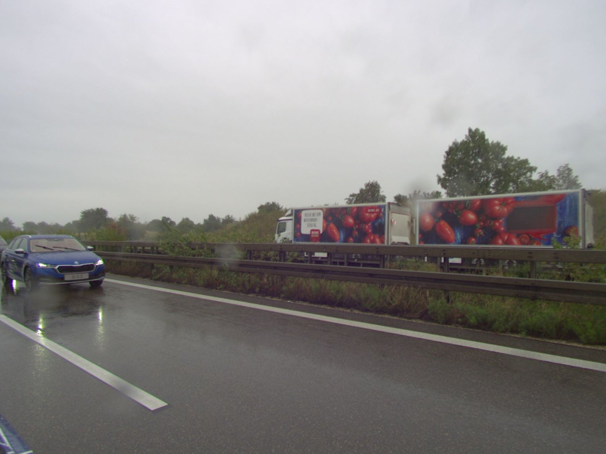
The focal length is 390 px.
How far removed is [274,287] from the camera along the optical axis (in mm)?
9304

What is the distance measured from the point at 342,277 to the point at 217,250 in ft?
14.0

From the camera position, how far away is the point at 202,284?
413 inches

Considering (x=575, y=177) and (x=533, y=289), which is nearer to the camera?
(x=533, y=289)

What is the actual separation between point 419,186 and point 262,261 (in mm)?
11553

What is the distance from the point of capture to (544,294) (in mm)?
5645

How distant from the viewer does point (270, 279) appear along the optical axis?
994cm

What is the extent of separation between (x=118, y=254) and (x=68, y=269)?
15.2 feet

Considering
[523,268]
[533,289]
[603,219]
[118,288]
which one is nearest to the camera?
[533,289]

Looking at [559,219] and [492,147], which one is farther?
[492,147]

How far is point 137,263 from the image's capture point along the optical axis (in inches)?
541

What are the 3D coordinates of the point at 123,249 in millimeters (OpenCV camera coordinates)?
(-8069, 1007, 17442)

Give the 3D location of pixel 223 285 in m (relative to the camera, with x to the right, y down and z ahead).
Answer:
(-2.16, 1.54, 10.54)

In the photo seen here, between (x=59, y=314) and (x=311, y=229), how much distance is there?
17299 millimetres

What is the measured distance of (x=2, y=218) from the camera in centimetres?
1900

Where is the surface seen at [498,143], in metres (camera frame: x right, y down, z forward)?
(25.05, -10.41, 49.84)

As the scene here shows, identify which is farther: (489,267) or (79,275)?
(79,275)

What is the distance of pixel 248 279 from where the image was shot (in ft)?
32.7

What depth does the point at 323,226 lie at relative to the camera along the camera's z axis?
2492cm

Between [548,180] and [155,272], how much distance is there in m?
35.1

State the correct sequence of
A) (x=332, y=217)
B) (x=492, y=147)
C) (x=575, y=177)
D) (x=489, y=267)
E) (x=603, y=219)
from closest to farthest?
(x=489, y=267) < (x=603, y=219) < (x=332, y=217) < (x=575, y=177) < (x=492, y=147)

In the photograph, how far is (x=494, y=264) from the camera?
868 cm

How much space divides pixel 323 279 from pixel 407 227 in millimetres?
13755
